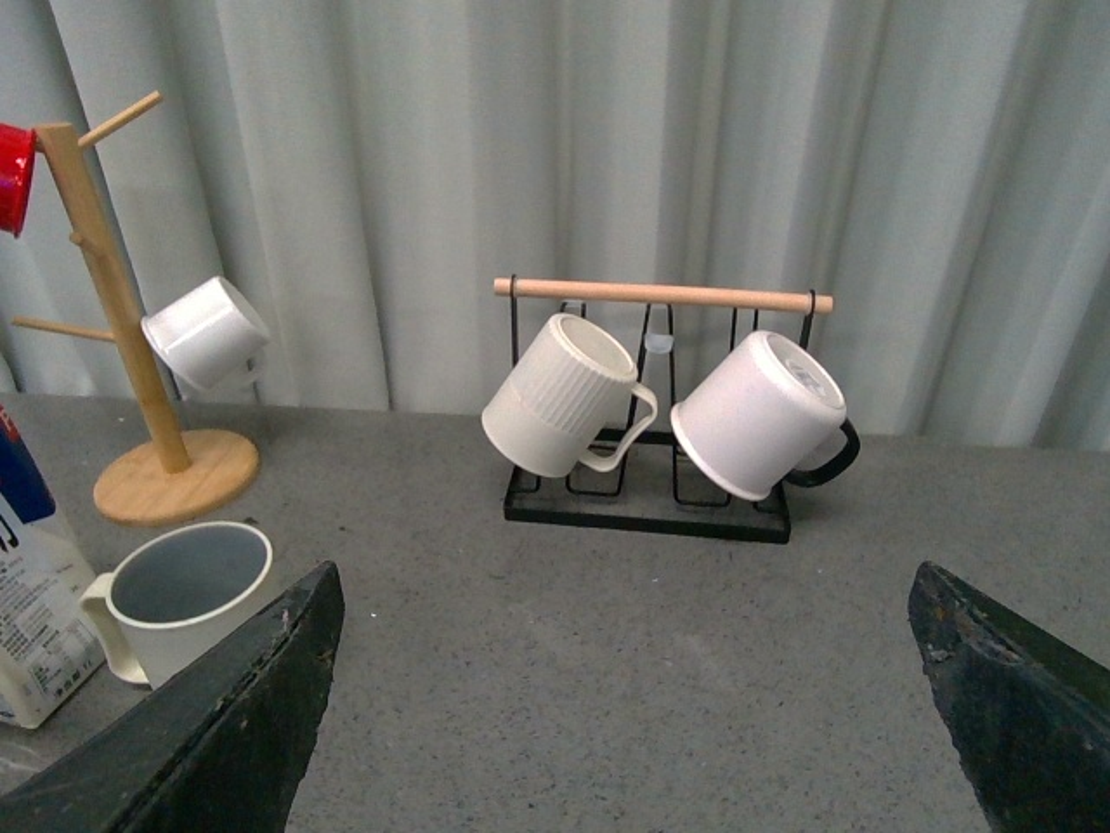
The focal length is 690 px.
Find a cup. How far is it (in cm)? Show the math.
Position in the image: (573, 377)
Opposite edges: (528, 469), (619, 345)
Apparent size = sqrt((619 - 528)^2 + (469 - 345)^2) = 154 px
Actual size ≈ 11.3 cm
Distance from the camera = focal length * actual size / apparent size = 690 * 11.3 / 154 = 50.6 cm
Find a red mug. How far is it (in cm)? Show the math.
Position in the image: (18, 143)
Opposite edges: (18, 129), (18, 235)
Apparent size = 235 - 129 = 106 px
Actual size ≈ 6.5 cm
Distance from the camera = focal length * actual size / apparent size = 690 * 6.5 / 106 = 42.3 cm
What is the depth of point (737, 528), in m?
0.536
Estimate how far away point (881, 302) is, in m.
0.631
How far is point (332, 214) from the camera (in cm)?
59.8
